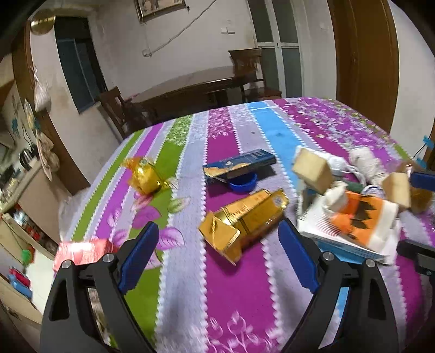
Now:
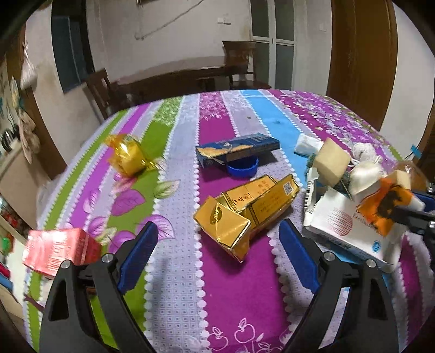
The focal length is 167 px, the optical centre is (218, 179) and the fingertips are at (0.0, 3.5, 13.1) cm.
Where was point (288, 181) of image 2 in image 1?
[278, 195]
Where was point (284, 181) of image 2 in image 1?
[275, 195]
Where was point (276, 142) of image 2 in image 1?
[272, 157]
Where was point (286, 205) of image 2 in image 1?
[277, 215]
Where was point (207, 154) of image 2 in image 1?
[210, 174]
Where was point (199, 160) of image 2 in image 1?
[206, 179]
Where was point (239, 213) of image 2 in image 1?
[232, 225]
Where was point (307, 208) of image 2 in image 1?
[298, 216]
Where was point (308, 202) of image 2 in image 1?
[299, 210]
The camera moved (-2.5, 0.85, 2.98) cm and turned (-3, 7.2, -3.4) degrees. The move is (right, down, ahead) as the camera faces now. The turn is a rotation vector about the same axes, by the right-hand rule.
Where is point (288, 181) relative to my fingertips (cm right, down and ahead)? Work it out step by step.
In image 1: (278, 195)
Lens distortion: small
Corrected for the turn = (278, 195) rotated by (3, -7.2, 3.4) degrees = (254, 189)
Shift in x = 254 - 288 = -34 px
Pixels from centre = 254 - 218 = 36 px
Depth = (focal length * move right - pixels from centre * move ahead) / shift = (167 * (-2.5) - 36 * 2.98) / (-34) = (-417.5 - 107.28) / (-34) = -524.78 / (-34) = 15.4 cm
Right of the camera: about 6.8 cm
Down from the camera: about 0.2 cm
From the fingertips = (right, down, depth) - fingertips = (6.8, 0.2, 15.4) - (0.0, 3.5, 13.1) = (6.8, -3.3, 2.3) cm
Between the fingers? no
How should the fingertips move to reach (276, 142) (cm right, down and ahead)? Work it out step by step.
In image 1: (272, 157)
Lens distortion: small
Corrected for the turn = (272, 157) rotated by (3, -7.2, 3.4) degrees = (251, 151)
Shift in x = 251 - 276 = -25 px
Pixels from centre = 251 - 218 = 33 px
Depth = (focal length * move right - pixels from centre * move ahead) / shift = (167 * (-2.5) - 33 * 2.98) / (-25) = (-417.5 - 98.34) / (-25) = -515.84 / (-25) = 20.6 cm
Right of the camera: about 7.5 cm
Down from the camera: about -4.9 cm
From the fingertips = (right, down, depth) - fingertips = (7.5, -4.9, 20.6) - (0.0, 3.5, 13.1) = (7.5, -8.4, 7.5) cm
Between the fingers? no
